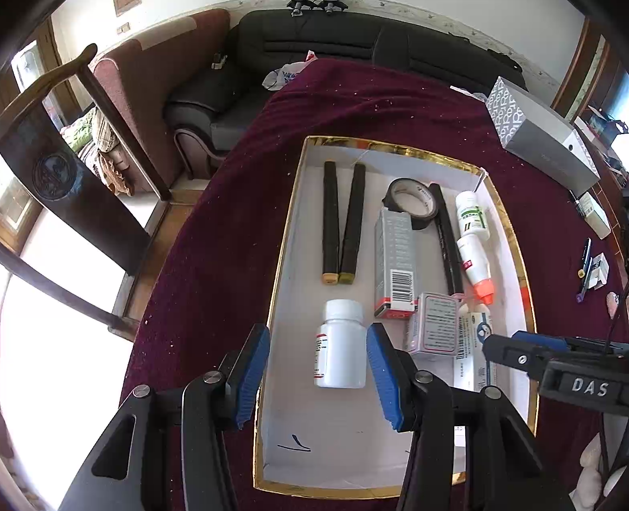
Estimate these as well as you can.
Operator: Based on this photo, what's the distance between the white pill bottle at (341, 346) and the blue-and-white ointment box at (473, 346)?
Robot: ~0.116 metres
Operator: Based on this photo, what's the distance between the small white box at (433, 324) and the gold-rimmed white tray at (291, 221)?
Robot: ~0.134 metres
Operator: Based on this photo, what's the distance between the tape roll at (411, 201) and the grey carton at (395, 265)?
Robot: ~0.101 metres
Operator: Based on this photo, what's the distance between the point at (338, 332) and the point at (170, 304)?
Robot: ~0.142 metres
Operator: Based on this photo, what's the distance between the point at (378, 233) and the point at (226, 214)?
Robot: ~0.144 metres
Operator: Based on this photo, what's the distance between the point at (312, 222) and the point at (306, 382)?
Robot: ~0.140 metres
